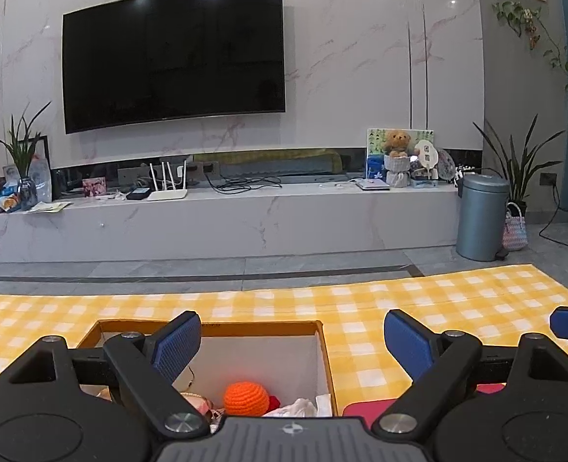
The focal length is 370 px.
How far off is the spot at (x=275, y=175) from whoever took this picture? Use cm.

192.8

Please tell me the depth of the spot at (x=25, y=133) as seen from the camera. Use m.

1.669

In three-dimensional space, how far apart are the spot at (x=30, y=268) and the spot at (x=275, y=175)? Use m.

1.474

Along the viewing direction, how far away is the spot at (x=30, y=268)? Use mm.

1675

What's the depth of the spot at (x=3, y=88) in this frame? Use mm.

1645

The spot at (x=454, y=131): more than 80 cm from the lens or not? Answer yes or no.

Yes

